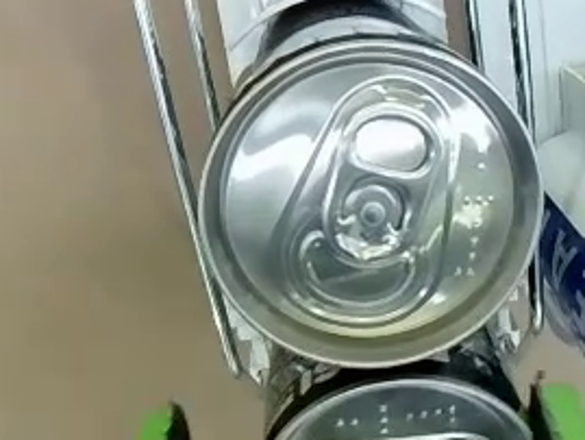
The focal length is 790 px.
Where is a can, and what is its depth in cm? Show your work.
Position in the image: (372, 199)
Edge pixels: (302, 356), (441, 46)
Span in pixels = sqrt((441 - 302)**2 + (356 - 46)**2) = 340 px
True span ~ 5.2 cm
Depth = focal length * true span / span in pixels = 790 * 5.2 / 340 = 12.1 cm
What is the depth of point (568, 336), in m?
0.192
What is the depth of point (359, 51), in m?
0.109
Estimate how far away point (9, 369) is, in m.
0.275
